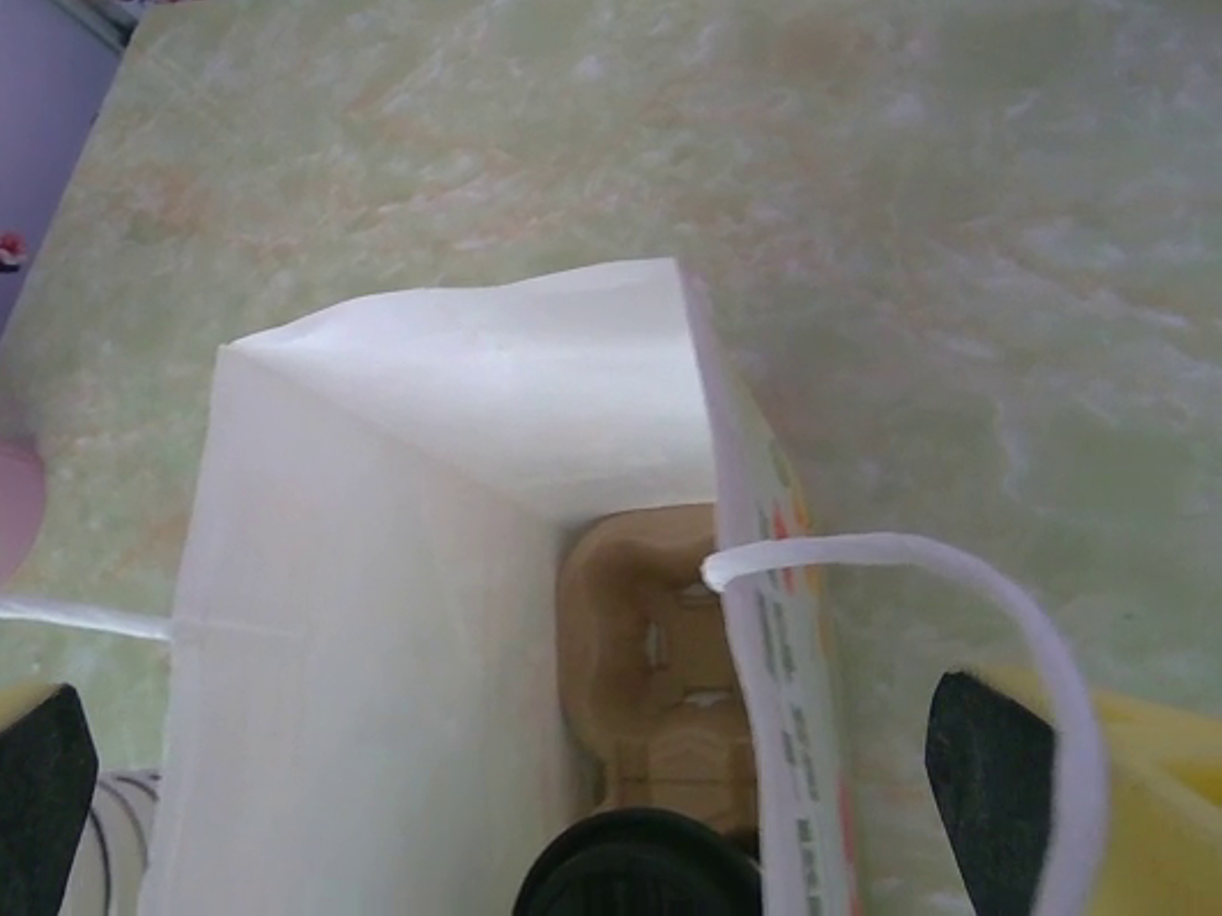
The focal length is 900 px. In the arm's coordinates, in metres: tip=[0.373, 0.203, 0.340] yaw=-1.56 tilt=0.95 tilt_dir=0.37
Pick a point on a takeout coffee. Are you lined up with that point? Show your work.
Takeout coffee: pixel (638, 875)
Where the gripper would land if lowered vertically: (874, 756)
Gap right in the picture: about -0.056 m
Gap up in the picture: about -0.032 m
Picture right, in the arm's axes = (cos(yaw), sin(yaw)) = (cos(-1.56), sin(-1.56)) = (0.011, -1.000)
Picture up, in the arm's axes = (-sin(yaw), cos(yaw)) = (1.000, 0.011)
Move = gap right * picture right + gap up * picture up = -0.056 * (0.011, -1.000) + (-0.032) * (1.000, 0.011) = (-0.033, 0.056) m
New position = tip + move = (0.373, 0.203) + (-0.033, 0.056) = (0.340, 0.259) m
Distance to move = sqrt((-0.033)^2 + 0.056^2) = 0.065 m
Lined up (within 0.02 m)? 0.065 >= 0.02, so no
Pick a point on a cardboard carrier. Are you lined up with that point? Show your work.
Cardboard carrier: pixel (661, 617)
Where the gripper would land if lowered vertically: (874, 756)
Gap right in the picture: about -0.079 m
Gap up in the picture: about 0.060 m
Picture right, in the arm's axes = (cos(yaw), sin(yaw)) = (cos(-1.56), sin(-1.56)) = (0.011, -1.000)
Picture up, in the arm's axes = (-sin(yaw), cos(yaw)) = (1.000, 0.011)
Move = gap right * picture right + gap up * picture up = -0.079 * (0.011, -1.000) + 0.060 * (1.000, 0.011) = (0.059, 0.080) m
New position = tip + move = (0.373, 0.203) + (0.059, 0.080) = (0.432, 0.283) m
Distance to move = sqrt(0.059^2 + 0.080^2) = 0.099 m
Lined up (within 0.02 m)? 0.099 >= 0.02, so no
